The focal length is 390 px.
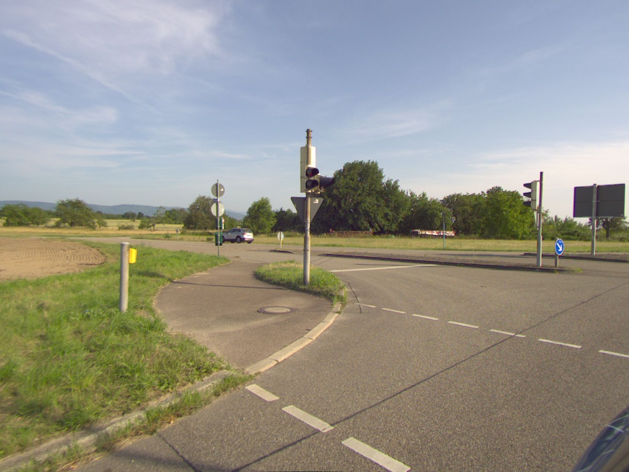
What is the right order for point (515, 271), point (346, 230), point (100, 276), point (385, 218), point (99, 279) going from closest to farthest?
point (99, 279), point (100, 276), point (515, 271), point (346, 230), point (385, 218)

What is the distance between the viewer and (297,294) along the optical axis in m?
8.83

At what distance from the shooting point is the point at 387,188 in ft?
260

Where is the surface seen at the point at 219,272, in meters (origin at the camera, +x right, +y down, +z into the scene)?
(-3.19, 1.17, 12.95)

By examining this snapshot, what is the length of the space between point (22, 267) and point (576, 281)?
20.5 metres

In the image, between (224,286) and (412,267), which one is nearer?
(224,286)

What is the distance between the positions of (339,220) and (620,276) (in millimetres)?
65232

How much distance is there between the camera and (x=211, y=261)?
15205 millimetres

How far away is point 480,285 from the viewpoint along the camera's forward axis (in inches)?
421

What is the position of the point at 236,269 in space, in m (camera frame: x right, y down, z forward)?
(-2.83, 1.14, 13.99)

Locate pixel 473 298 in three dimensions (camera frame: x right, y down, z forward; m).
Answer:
(3.48, 1.32, 8.65)

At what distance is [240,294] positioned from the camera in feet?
28.4

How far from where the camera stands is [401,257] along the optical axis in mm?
19780

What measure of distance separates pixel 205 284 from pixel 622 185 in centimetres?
2290

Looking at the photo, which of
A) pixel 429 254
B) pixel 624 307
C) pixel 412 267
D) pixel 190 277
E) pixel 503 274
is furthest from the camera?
pixel 429 254

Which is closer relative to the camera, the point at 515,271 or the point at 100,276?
the point at 100,276

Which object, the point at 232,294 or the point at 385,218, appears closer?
the point at 232,294

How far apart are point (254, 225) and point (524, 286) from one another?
193 ft

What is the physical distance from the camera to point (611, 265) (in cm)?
1697

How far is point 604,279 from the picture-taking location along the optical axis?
39.7 ft

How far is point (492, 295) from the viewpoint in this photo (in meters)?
8.99

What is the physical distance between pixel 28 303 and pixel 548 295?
33.2 feet

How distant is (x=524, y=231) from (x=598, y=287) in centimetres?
6543
